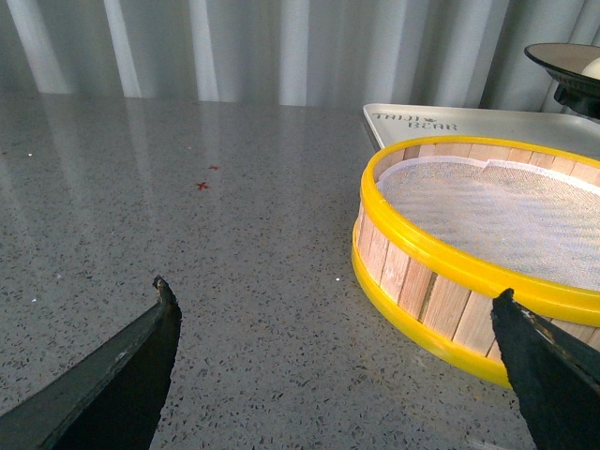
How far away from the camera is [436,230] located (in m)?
0.277

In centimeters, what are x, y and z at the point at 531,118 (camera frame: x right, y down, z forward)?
(41.3, -20.0, 66.2)

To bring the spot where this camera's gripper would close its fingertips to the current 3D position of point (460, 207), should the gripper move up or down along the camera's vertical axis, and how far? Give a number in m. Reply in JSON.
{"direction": "up", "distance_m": 0.040}

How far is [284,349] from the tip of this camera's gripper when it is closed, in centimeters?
12.2

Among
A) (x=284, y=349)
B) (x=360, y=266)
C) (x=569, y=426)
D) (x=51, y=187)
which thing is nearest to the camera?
(x=569, y=426)

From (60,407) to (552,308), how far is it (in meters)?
0.185

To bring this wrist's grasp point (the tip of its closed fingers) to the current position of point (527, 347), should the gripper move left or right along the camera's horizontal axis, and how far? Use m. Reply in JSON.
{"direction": "right", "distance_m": 0.044}

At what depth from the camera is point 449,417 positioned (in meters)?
0.182

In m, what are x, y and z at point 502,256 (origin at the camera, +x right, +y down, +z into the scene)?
(0.139, 0.018, 0.254)

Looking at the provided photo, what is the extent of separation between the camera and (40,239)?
0.295 metres

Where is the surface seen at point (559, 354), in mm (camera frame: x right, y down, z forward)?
(54, 26, 77)

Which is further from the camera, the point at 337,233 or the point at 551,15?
the point at 551,15

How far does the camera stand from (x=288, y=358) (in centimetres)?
20.8

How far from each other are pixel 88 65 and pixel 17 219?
0.470 m

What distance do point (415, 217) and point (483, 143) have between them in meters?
0.118

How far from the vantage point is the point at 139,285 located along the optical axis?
25.4 cm

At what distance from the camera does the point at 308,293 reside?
0.253m

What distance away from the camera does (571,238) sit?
27.6cm

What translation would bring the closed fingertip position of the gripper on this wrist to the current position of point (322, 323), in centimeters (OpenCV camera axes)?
(0.5, 3.6, 12.9)

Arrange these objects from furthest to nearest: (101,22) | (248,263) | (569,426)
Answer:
(101,22) → (248,263) → (569,426)

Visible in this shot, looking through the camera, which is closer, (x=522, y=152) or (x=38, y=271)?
(x=38, y=271)

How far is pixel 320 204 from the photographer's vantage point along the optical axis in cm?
36.1

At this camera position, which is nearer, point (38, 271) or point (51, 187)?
point (38, 271)

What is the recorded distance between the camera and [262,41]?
0.646 m

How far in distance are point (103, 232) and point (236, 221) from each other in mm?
109

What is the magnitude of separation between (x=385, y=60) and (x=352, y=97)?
0.276ft

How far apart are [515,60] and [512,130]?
0.133 m
